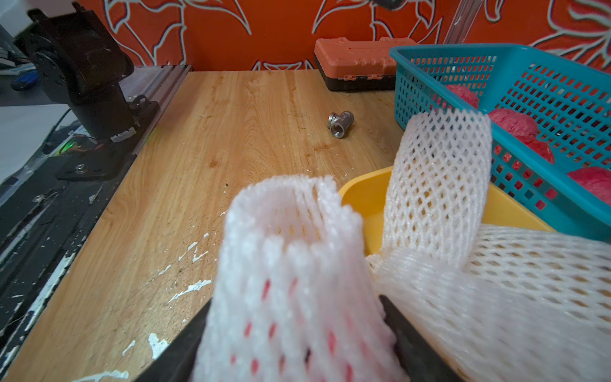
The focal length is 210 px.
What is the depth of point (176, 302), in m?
0.192
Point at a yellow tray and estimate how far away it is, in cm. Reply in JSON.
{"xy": [363, 191], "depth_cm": 21.7}
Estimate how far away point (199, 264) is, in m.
0.216
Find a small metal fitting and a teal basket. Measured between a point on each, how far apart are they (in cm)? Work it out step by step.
Small metal fitting: pixel (338, 122), depth ≈ 35.4 cm
Teal basket: pixel (520, 78), depth ≈ 37.8 cm
Offset across the image ≈ 33.8 cm
Depth offset = 37.8 - 35.4 = 2.4 cm
Distance = √(offset across the image² + depth offset²) = √(33.8² + 2.4²) = 33.9 cm
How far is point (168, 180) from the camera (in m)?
0.293
